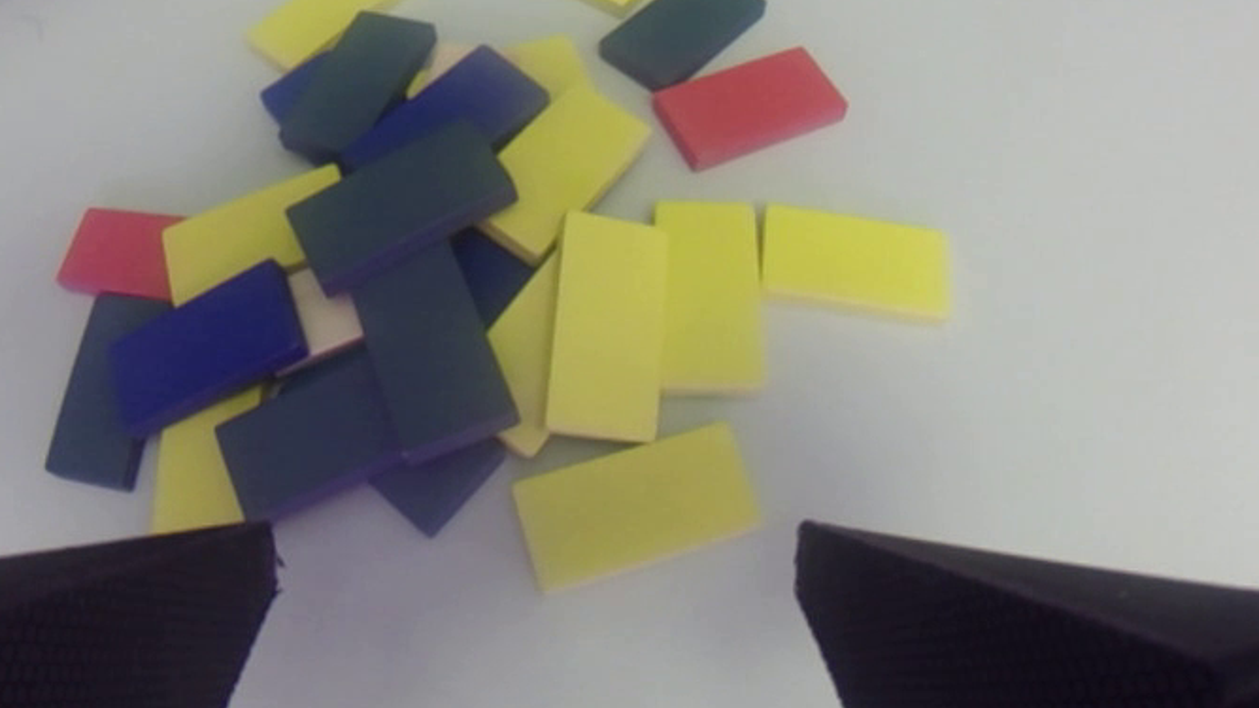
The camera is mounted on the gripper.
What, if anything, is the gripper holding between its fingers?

Nothing

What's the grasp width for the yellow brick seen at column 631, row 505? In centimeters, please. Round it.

2 cm

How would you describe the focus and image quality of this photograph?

Slightly soft and hazy

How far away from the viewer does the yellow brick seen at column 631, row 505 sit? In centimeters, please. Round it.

15 cm

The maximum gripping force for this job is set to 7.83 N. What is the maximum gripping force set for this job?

The maximum gripping force is set to 7.83 N.

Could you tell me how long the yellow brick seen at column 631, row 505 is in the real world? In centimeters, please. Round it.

4 cm

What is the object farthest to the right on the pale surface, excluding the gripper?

It is a yellow rectangular block lying flat.

